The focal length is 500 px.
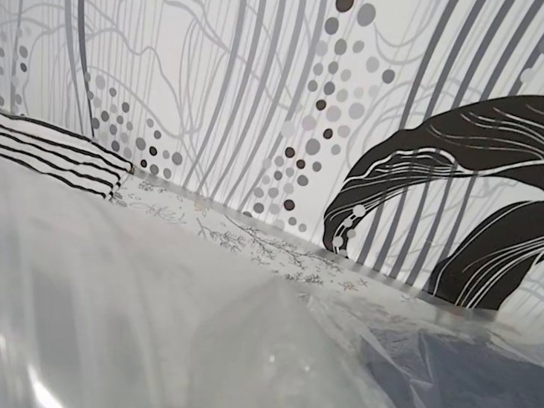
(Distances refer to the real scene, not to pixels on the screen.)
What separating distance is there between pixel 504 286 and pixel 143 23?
43.9cm

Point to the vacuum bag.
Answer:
(72, 321)

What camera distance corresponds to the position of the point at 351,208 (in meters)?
0.562

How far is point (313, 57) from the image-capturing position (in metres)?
0.506

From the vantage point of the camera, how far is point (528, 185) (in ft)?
1.672

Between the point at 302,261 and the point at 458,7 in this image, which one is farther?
the point at 302,261

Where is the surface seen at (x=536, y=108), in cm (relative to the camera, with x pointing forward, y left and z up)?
(48.3, -20.6, 6.6)

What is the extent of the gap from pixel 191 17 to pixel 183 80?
0.192ft

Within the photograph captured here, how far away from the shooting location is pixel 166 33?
528 mm

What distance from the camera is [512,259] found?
21.37 inches

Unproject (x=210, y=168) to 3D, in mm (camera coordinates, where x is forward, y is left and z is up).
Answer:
(583, 74, 36)

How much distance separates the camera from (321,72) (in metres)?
0.510

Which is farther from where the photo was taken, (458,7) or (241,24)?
(241,24)

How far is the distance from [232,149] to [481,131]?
231 mm

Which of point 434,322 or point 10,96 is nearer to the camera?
point 434,322

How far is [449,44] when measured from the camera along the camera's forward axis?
0.477 metres

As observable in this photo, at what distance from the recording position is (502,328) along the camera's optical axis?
1.816 feet

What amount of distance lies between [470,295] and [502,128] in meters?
0.166
